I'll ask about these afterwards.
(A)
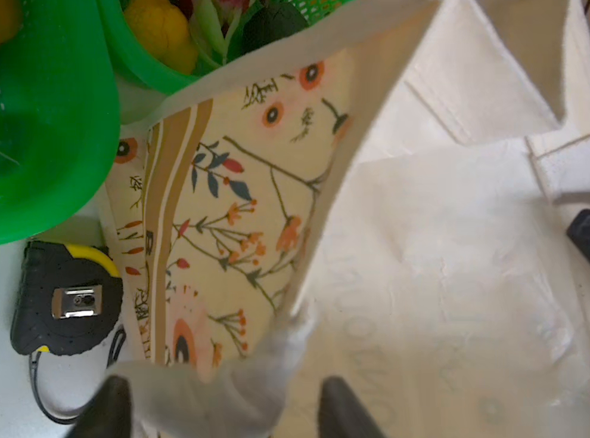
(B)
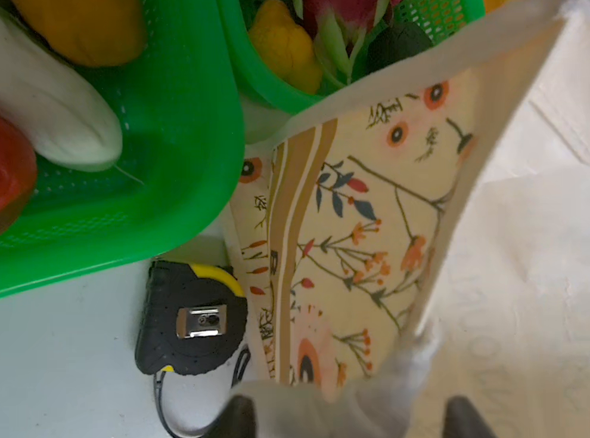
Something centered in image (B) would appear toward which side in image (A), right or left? Left
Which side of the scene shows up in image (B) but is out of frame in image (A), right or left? Left
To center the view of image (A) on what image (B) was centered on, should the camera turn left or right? Left
